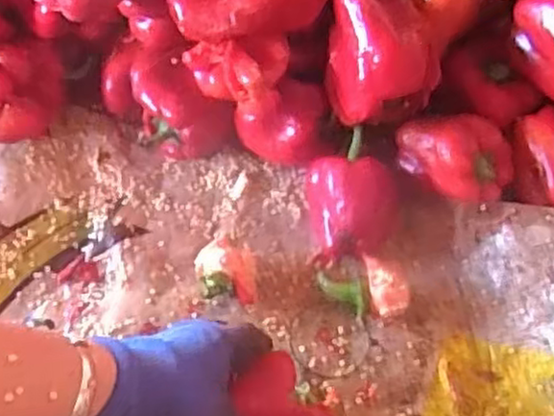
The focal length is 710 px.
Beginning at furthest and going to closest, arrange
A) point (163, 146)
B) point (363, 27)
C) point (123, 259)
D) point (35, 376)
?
point (163, 146), point (123, 259), point (363, 27), point (35, 376)

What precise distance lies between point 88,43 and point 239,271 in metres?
0.28

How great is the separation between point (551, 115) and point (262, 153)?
246 mm

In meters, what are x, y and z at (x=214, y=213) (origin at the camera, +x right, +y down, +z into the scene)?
(-0.055, 0.005, 0.626)

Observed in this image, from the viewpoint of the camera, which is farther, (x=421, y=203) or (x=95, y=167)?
(x=95, y=167)

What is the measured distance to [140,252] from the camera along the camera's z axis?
60.2 centimetres

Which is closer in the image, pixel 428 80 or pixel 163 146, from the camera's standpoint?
pixel 428 80

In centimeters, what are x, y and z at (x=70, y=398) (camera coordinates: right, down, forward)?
(-10.0, 9.2, 34.7)

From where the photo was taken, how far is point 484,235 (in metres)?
0.58

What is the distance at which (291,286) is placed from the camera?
587 mm

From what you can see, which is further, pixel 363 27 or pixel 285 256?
pixel 285 256

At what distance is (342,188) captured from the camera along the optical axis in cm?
58.7

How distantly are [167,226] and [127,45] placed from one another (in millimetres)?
170

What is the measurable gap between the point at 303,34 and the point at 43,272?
0.30 metres

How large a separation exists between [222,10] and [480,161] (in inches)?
9.44

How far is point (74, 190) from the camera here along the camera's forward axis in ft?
2.11

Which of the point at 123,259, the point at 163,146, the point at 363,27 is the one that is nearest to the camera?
the point at 363,27

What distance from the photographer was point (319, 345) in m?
0.56

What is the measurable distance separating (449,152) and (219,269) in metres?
0.21

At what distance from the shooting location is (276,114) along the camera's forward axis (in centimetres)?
58.9

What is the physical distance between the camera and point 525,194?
58.5cm

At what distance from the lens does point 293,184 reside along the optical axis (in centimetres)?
63.5

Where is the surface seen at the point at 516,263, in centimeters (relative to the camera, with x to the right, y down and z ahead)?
(18.8, 4.4, 56.5)
